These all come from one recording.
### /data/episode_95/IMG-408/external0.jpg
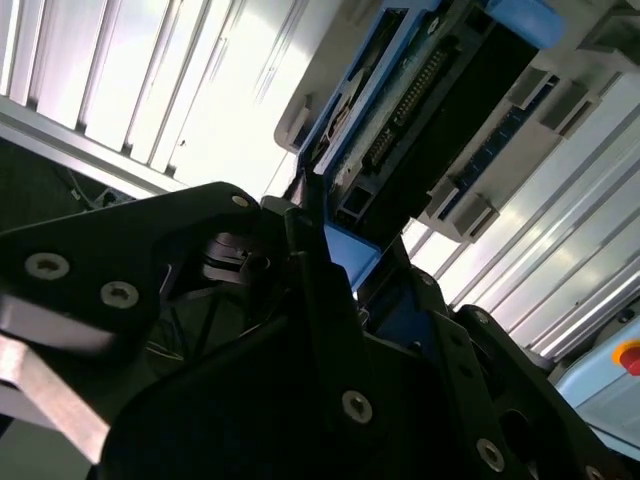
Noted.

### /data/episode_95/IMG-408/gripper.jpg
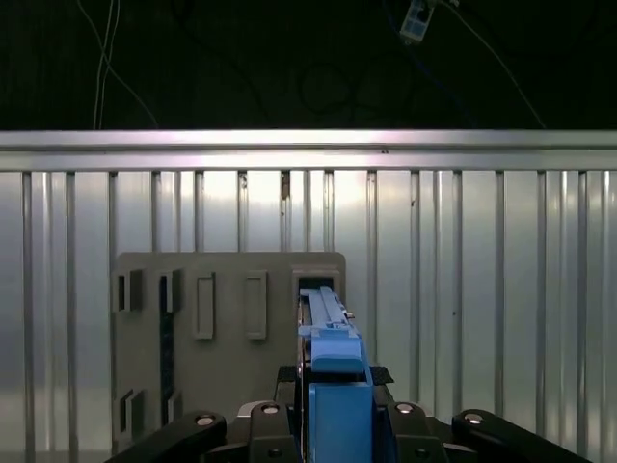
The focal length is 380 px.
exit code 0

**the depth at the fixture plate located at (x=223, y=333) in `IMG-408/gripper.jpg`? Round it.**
Roughly 0.34 m.

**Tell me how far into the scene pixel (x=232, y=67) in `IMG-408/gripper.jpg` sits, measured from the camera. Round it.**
Roughly 1.19 m.

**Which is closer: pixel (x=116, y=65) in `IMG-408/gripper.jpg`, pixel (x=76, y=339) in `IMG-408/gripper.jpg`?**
Pixel (x=76, y=339) in `IMG-408/gripper.jpg`.

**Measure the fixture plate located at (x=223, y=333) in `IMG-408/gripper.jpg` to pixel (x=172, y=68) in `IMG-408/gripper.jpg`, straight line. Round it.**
Roughly 1.10 m.

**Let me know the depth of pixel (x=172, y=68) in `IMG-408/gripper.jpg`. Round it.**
Roughly 1.19 m.

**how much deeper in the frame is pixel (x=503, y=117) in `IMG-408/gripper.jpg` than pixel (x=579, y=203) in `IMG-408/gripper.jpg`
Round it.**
Roughly 0.82 m.

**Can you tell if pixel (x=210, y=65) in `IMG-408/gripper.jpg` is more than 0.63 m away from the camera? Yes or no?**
Yes.

